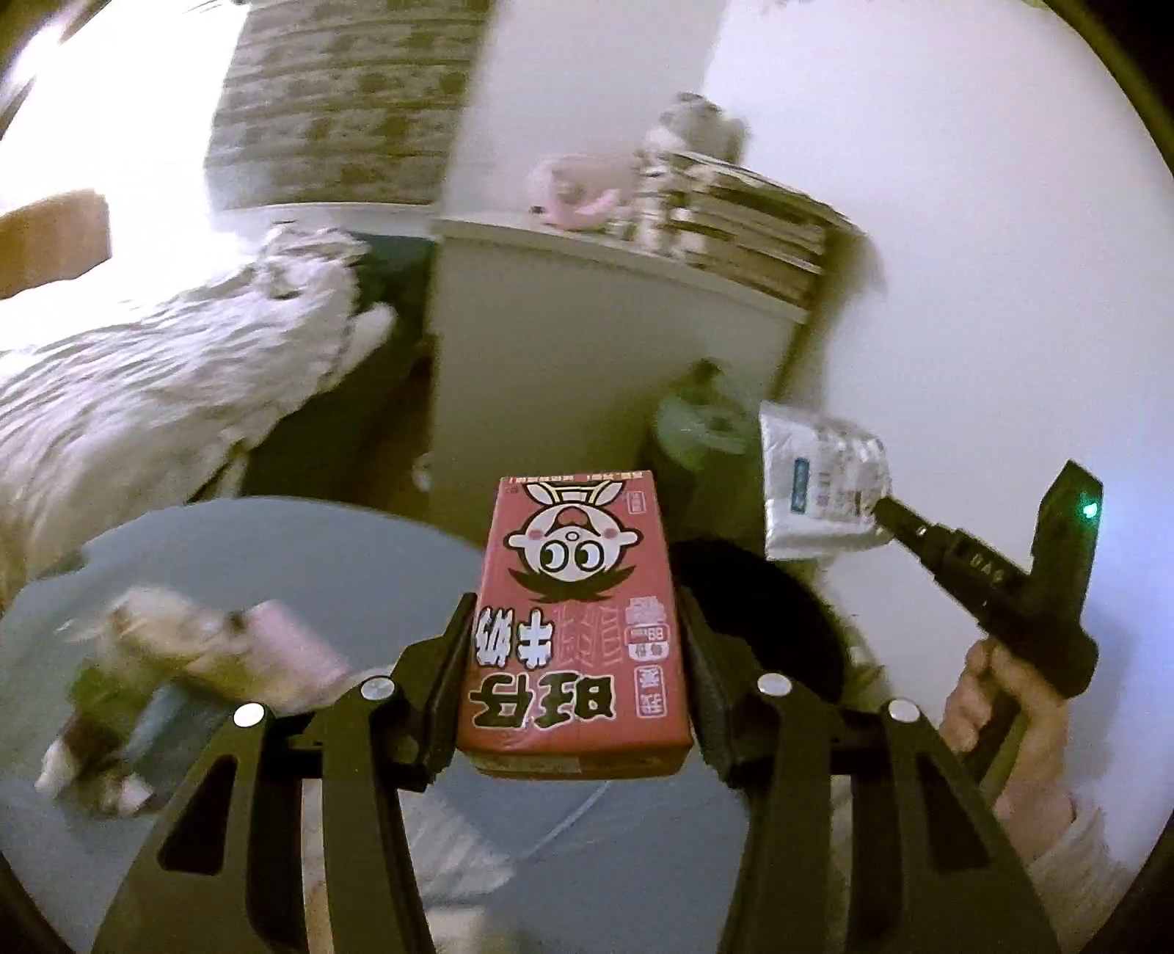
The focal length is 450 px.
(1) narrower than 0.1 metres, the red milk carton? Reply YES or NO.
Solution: YES
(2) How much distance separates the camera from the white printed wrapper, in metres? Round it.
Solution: 0.28
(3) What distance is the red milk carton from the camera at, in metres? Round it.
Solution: 0.09
